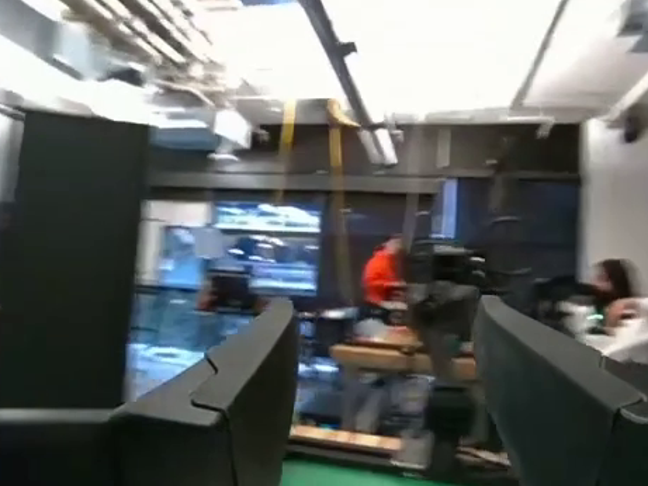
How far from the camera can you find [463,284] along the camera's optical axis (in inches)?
24.17

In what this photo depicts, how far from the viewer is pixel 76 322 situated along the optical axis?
176.6 centimetres

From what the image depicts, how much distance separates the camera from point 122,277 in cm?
179.2

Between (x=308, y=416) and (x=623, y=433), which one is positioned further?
(x=308, y=416)

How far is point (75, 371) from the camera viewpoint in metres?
1.794

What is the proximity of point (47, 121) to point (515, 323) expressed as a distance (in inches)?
76.58

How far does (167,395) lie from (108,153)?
1898 millimetres

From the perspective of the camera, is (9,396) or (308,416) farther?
(308,416)

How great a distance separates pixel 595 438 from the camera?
60mm

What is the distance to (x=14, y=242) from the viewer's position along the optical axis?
5.499 feet

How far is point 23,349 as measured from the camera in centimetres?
175.2

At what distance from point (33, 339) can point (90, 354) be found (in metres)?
0.211

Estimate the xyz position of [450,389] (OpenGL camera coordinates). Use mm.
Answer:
(216, -250, -764)

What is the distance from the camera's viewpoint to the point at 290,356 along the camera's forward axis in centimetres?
9.0

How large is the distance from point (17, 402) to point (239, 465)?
215.0 cm

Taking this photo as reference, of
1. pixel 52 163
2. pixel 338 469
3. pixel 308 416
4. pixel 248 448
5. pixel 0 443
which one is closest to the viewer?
pixel 0 443

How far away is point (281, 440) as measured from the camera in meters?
0.087

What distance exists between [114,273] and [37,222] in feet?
1.046

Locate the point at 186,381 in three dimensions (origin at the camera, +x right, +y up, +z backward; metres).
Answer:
(-0.020, -0.020, -0.068)

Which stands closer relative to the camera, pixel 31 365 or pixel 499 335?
pixel 499 335

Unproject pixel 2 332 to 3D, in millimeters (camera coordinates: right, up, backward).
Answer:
(-1201, -334, -1733)

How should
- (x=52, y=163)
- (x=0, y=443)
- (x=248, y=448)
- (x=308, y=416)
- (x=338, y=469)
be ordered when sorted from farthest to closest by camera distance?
(x=308, y=416)
(x=52, y=163)
(x=338, y=469)
(x=248, y=448)
(x=0, y=443)

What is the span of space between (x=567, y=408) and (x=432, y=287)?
1.846 feet
